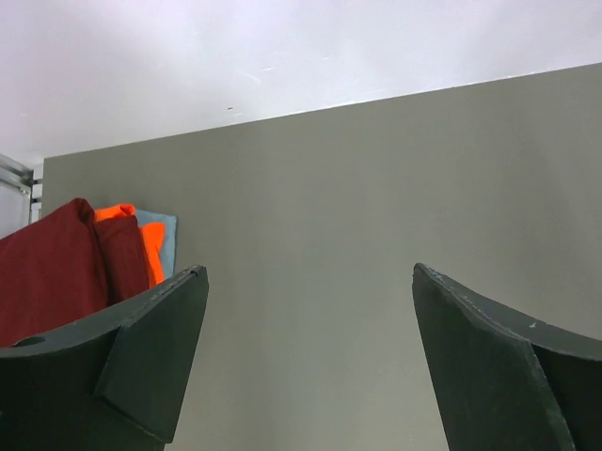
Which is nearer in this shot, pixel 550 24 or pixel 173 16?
pixel 173 16

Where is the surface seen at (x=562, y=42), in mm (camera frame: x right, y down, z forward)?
(328, -235, 466)

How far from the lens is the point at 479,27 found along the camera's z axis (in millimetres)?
420

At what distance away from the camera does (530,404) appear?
0.069 metres

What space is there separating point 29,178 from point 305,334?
475 millimetres

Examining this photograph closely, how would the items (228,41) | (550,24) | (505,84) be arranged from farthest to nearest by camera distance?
(505,84) → (550,24) → (228,41)

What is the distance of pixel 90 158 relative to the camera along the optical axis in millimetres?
532

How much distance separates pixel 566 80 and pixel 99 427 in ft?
2.122

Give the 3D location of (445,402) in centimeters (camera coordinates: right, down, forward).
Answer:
(4.3, 5.5, 11.3)

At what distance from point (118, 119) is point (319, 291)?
348 millimetres

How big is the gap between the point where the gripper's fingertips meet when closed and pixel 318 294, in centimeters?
31.3

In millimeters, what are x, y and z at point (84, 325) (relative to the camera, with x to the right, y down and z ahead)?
(-53, 24, 86)

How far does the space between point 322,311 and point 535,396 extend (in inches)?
15.33

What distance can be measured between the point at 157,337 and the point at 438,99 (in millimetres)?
519

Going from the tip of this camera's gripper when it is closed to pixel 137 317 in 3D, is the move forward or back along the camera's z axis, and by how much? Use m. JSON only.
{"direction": "back", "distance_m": 0.058}

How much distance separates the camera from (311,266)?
1.526ft

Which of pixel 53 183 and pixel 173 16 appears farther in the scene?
pixel 53 183

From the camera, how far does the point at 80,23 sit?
1.124ft

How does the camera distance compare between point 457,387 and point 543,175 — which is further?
point 543,175

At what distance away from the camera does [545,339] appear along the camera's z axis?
0.242 ft

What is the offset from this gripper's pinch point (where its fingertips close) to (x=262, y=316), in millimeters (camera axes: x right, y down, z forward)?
(-54, 92, 304)

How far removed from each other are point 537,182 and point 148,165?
0.529m

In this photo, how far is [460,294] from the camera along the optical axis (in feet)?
0.354

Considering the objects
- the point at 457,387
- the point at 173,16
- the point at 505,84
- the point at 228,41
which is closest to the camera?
the point at 457,387

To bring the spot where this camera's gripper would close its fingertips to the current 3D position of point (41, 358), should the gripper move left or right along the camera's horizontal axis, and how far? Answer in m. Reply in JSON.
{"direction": "left", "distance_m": 0.044}

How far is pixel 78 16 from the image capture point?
0.335 metres

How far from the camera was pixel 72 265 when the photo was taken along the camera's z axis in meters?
0.389
